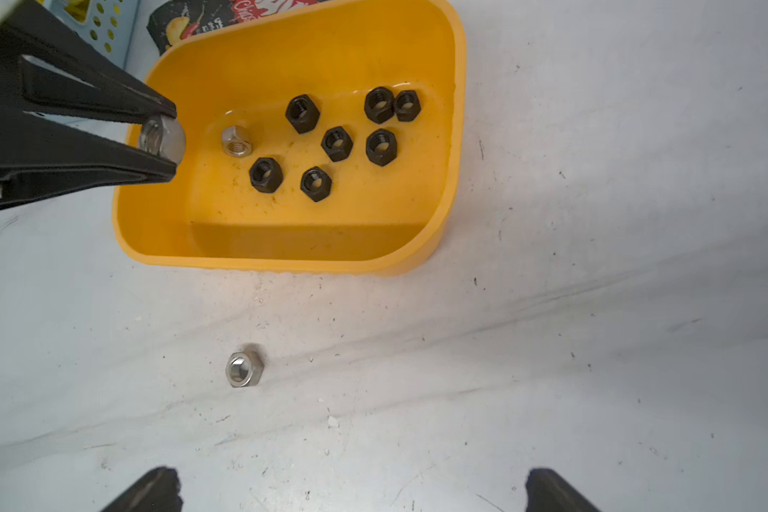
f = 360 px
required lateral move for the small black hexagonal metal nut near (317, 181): left
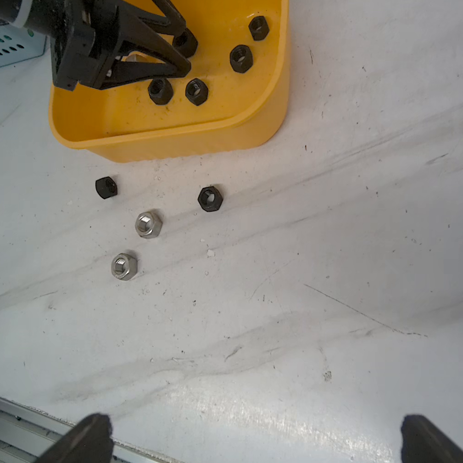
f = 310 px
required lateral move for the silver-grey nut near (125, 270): left
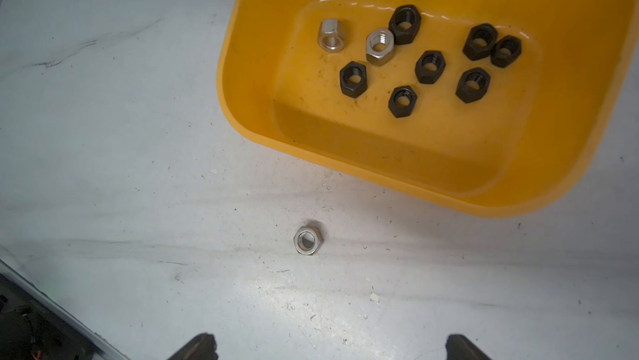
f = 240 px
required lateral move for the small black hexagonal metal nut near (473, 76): right
